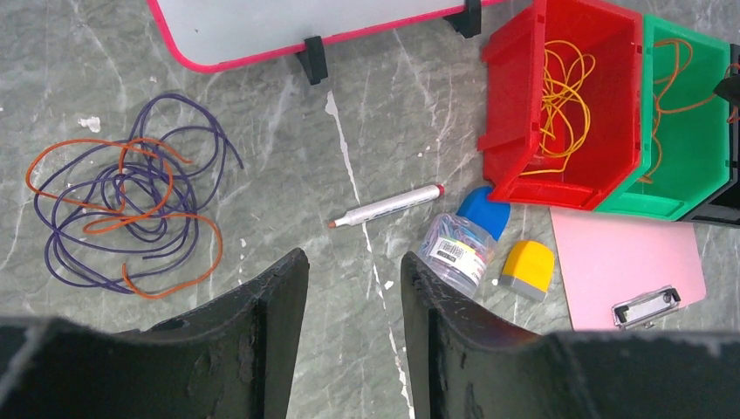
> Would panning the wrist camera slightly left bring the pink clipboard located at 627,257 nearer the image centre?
no
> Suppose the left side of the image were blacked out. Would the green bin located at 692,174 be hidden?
no
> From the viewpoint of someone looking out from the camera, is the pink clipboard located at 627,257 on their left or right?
right
